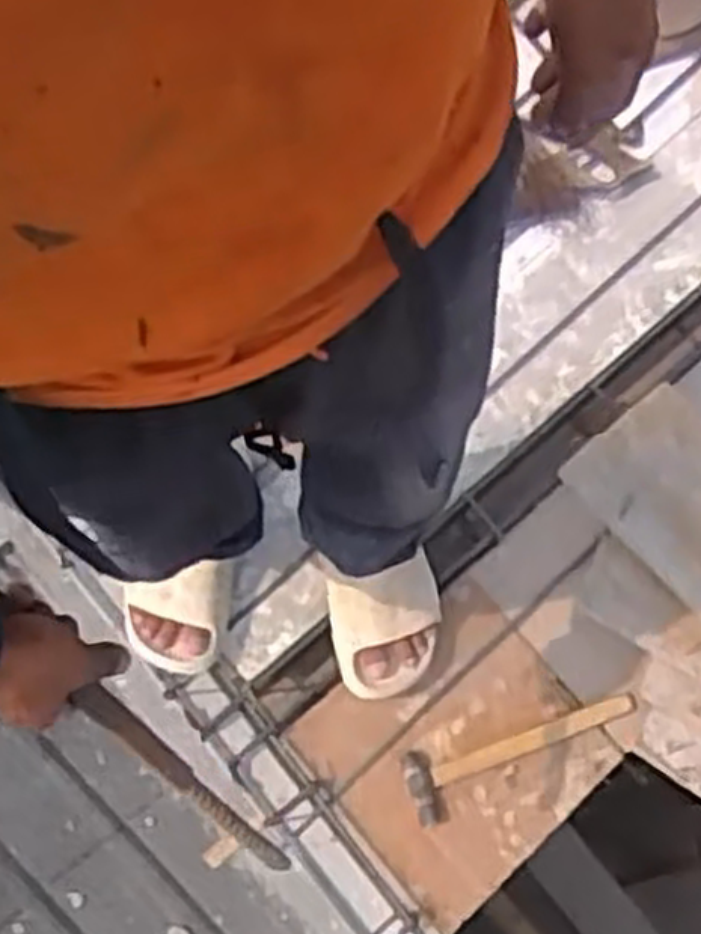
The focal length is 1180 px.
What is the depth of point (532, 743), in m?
1.414
